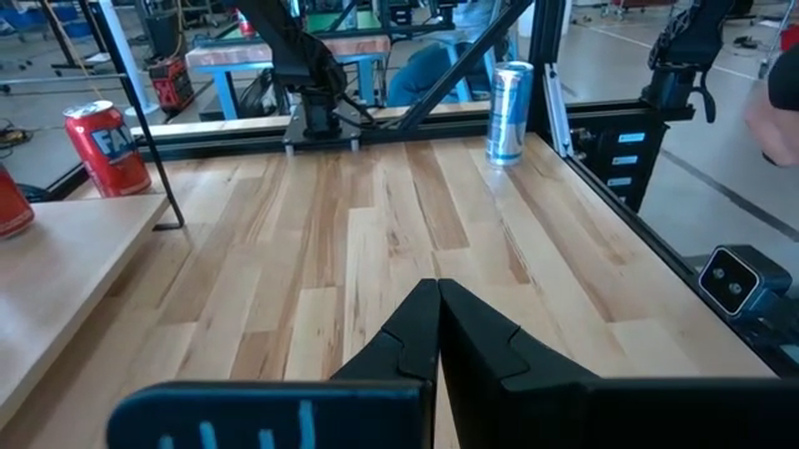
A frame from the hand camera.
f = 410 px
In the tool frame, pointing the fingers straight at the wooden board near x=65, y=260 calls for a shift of 32.3 centimeters to the left and 9.9 centimeters down.
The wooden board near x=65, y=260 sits 41.5 centimeters from the gripper's fingertips.
